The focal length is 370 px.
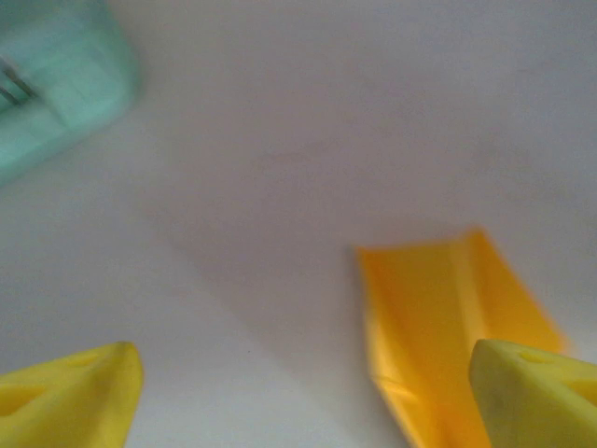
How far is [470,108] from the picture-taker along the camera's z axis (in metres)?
0.316

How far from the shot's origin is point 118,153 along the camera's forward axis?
0.313 meters

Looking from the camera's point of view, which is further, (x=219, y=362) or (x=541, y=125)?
(x=541, y=125)

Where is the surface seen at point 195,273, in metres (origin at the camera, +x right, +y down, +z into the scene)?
(-0.075, 0.036, 0.267)

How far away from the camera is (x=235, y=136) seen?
12.38 inches

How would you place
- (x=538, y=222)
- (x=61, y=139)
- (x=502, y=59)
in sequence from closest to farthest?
(x=538, y=222)
(x=61, y=139)
(x=502, y=59)

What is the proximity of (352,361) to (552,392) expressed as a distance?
7.22 inches

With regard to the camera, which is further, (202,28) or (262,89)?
(202,28)

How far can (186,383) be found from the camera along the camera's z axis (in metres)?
0.237

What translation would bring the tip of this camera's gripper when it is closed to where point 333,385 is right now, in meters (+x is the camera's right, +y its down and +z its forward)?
(0.020, 0.068, 0.139)

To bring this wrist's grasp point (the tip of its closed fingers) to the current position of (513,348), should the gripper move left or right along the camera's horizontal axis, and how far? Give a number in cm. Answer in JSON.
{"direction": "right", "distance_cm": 4.8}

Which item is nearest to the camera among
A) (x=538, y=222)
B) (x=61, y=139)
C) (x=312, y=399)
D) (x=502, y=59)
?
(x=312, y=399)

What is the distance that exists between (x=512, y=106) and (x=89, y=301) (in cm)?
37.5

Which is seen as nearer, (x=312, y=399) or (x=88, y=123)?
(x=312, y=399)

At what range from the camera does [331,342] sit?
0.243 meters

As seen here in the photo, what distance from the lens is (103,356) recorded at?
0.268ft

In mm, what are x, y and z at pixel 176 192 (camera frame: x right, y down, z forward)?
(-98, -25, 295)

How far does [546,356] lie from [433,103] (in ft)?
0.930

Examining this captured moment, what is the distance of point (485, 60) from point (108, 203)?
35.6cm

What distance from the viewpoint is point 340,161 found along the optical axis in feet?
0.984

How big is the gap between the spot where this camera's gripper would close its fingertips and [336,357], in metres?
0.157

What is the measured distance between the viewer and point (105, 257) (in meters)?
0.275

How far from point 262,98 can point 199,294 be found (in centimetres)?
18.2

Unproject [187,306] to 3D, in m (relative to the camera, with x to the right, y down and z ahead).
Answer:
(-0.078, 0.058, 0.257)

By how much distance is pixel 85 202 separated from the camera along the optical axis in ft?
0.968

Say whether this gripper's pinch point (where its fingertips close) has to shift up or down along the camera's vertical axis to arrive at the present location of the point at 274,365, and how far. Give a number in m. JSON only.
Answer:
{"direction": "down", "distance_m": 0.058}

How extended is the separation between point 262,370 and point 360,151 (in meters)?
0.183
